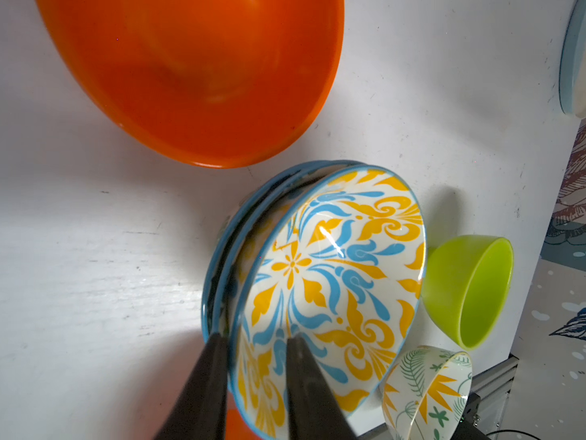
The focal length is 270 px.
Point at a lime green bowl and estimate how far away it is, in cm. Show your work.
Position in the image: (466, 285)
Opposite edges: (454, 340), (476, 235)
Span in pixels = sqrt((476 - 454)**2 + (340 - 235)**2) = 107 px
Actual span ~ 9.6 cm
Distance = focal length * actual span / span in pixels = 270 * 9.6 / 107 = 24.2 cm
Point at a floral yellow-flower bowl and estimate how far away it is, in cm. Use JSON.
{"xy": [426, 387], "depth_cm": 25.2}
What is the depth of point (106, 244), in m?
0.14
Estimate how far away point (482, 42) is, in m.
0.29
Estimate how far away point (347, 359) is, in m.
0.15
